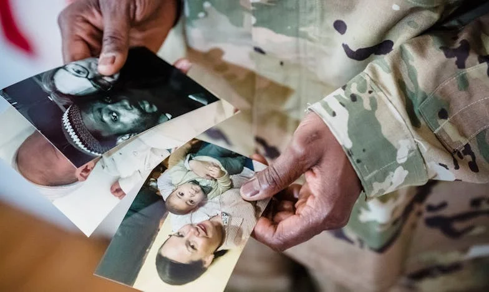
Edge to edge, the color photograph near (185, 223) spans 0.108 m.
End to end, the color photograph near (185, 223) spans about 0.154 m.
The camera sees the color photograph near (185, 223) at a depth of 0.653 m.
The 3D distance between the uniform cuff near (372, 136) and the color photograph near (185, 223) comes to 0.180 m.
